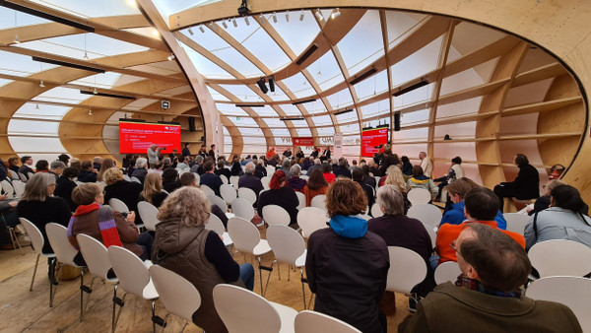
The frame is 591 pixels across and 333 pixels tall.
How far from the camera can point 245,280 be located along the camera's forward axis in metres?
2.18

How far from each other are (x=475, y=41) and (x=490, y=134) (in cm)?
248

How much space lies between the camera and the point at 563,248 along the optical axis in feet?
6.63

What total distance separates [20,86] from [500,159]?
59.5ft

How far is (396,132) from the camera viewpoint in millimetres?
10898

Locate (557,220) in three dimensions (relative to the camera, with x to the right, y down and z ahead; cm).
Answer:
(245, 50, 226)

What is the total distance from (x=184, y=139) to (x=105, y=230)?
16917 millimetres

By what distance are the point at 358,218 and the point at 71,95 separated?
16.0m

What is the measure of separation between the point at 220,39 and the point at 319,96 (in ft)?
18.7

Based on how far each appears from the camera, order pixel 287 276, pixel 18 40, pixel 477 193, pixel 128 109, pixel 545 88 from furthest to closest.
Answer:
pixel 128 109 → pixel 18 40 → pixel 545 88 → pixel 287 276 → pixel 477 193

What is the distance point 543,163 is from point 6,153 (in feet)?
66.6

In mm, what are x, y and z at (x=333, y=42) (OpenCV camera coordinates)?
(1342, -4376, 8516)

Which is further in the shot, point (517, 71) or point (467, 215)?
point (517, 71)

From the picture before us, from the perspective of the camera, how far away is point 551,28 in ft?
13.1

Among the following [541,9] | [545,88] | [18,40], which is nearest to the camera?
[541,9]

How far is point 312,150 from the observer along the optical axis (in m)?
19.1

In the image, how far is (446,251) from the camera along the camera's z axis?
2.05m

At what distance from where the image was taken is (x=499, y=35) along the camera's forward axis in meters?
5.67

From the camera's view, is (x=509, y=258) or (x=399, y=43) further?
(x=399, y=43)

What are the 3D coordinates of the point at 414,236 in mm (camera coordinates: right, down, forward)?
(1008, 598, 2043)

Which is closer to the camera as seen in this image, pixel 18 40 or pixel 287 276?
pixel 287 276

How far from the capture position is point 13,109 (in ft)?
36.3

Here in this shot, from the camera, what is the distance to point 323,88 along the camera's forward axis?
12.7 m
